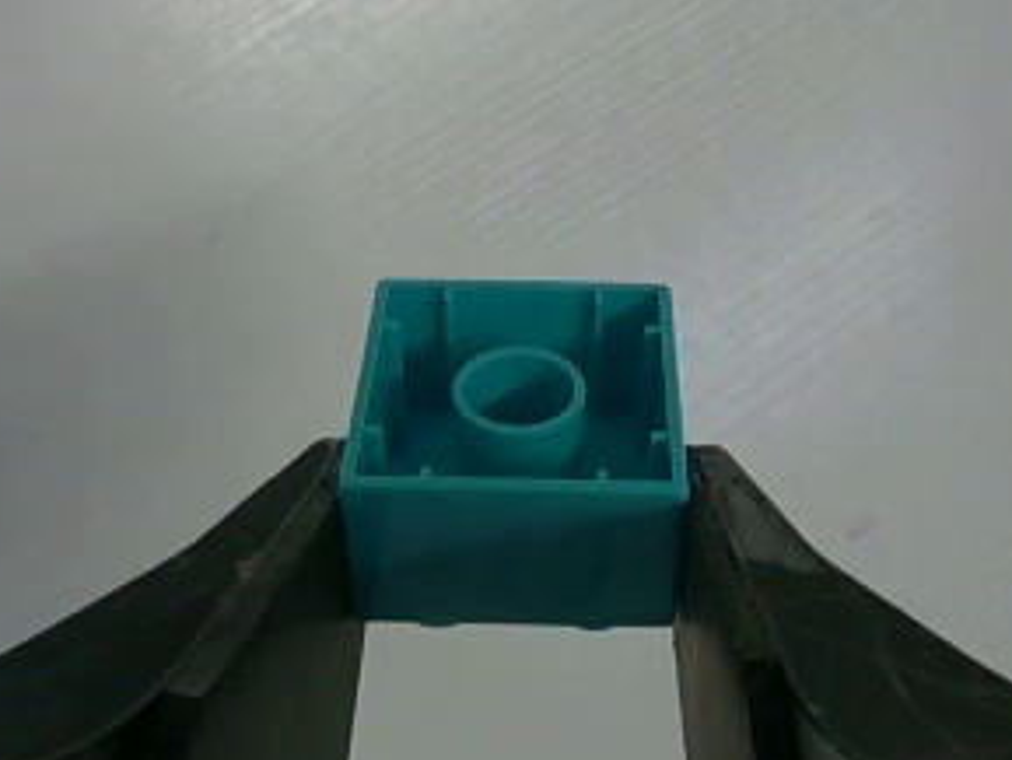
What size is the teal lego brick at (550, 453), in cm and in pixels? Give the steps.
Real size: about 3.2 cm
Endpoints: (344, 453), (684, 453)
Size in pixels = 684 - 344 = 340 px
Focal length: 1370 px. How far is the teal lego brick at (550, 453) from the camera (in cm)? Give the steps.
Depth = focal length * real size / size in pixels = 1370 * 3.2 / 340 = 12.9 cm
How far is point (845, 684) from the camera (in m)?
0.08
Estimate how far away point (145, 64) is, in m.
0.26
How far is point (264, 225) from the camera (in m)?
0.28
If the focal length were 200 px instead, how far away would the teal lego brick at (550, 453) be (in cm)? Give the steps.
Depth = focal length * real size / size in pixels = 200 * 3.2 / 340 = 1.9 cm
